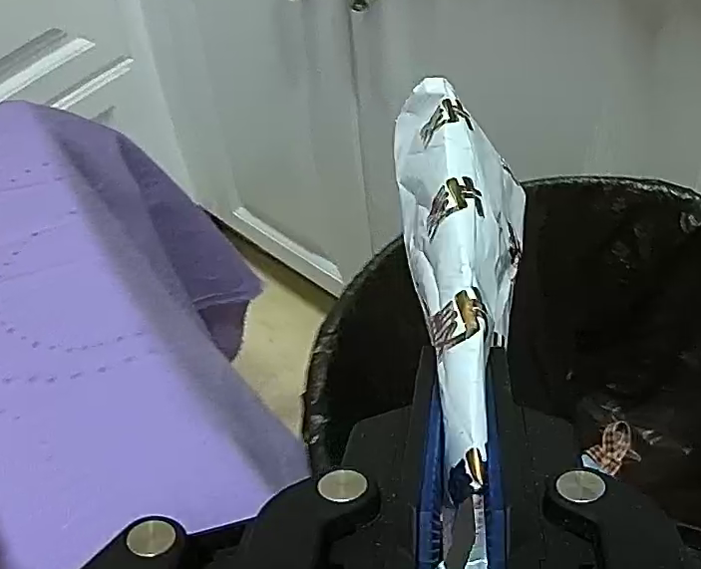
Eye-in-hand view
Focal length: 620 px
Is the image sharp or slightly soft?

Slightly soft

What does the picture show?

A black gripper holds a crumpled white wrapper with shiny gold markings over a black-lined bin, beside a purple-covered surface and pale cabinet doors.

Calculate the distance from the surface at (x=670, y=215) to the purple table at (x=45, y=331). Give it in centimetres.

32.0

Give me the depth of the surface at (x=223, y=472). Give it in centimetres.

16.9

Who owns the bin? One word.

Unknown

How far away from the viewer does the surface at (x=37, y=317) sit in centimetres?

21.2

does the camera sit more than 9.9 cm from the purple table at (x=45, y=331)
Answer yes or no.

Yes

